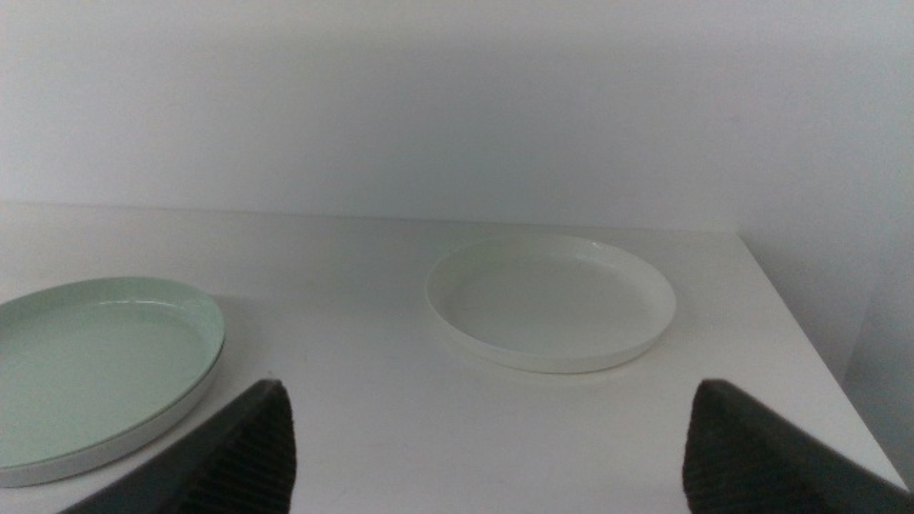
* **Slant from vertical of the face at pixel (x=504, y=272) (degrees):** 85°
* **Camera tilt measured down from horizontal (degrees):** 27°
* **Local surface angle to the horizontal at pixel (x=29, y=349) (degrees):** 2°
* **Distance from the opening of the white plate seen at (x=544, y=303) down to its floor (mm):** 16 millimeters
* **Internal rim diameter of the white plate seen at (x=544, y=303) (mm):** 174 millimeters
